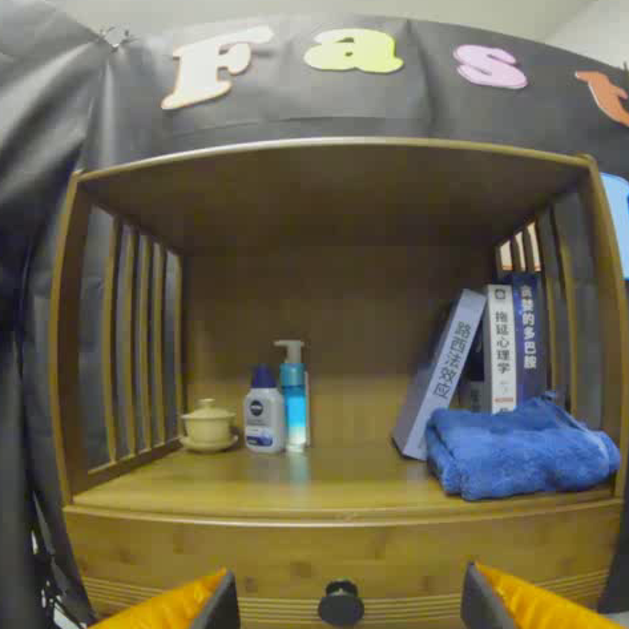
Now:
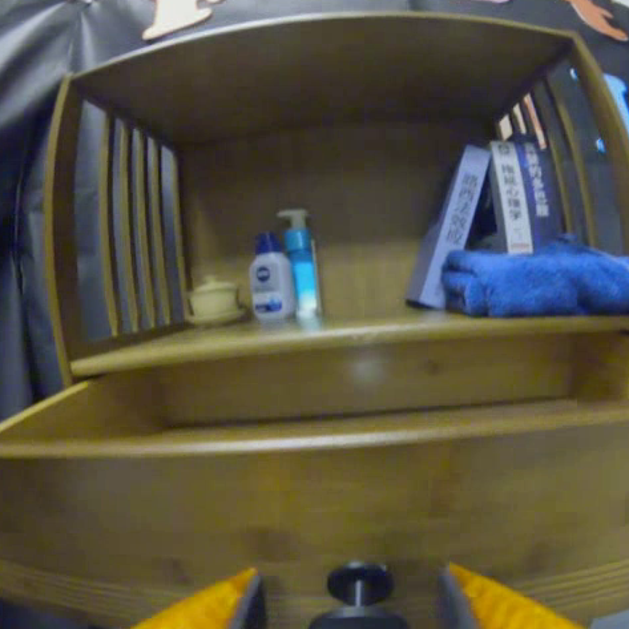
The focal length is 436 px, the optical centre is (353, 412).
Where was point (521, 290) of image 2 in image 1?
[494, 478]
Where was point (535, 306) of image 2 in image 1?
[505, 490]
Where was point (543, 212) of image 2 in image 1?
[530, 364]
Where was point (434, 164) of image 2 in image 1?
[431, 295]
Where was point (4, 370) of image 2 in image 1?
[0, 453]
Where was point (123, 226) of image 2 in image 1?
[124, 350]
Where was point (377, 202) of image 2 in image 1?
[372, 332]
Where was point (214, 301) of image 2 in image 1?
[208, 429]
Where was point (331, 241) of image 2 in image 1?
[324, 373]
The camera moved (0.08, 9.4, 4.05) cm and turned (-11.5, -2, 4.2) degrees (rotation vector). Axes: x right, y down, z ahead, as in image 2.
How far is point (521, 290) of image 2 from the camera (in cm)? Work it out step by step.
Same point in image 1: (494, 478)
Lens distortion: too large to triangulate
Estimated depth ≈ 32.2 cm
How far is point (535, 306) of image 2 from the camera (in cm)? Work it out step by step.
Same point in image 1: (505, 490)
Lens distortion: too large to triangulate
Estimated depth ≈ 32.6 cm
